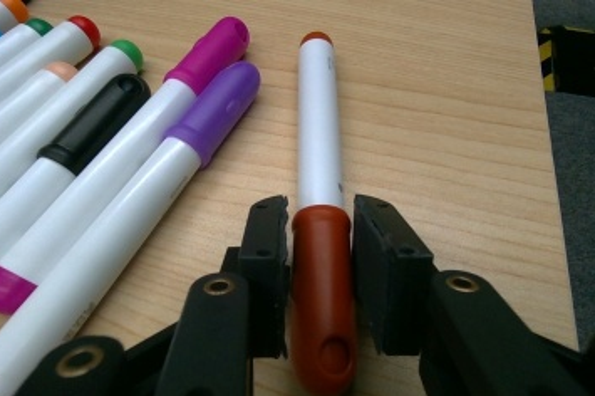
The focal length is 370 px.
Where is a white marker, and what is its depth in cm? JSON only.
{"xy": [24, 265], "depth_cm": 9.8}
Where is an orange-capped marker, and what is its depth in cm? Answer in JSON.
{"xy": [322, 326], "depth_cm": 7.7}
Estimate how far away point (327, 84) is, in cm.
13.0
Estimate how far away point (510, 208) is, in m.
0.124
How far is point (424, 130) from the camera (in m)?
0.144
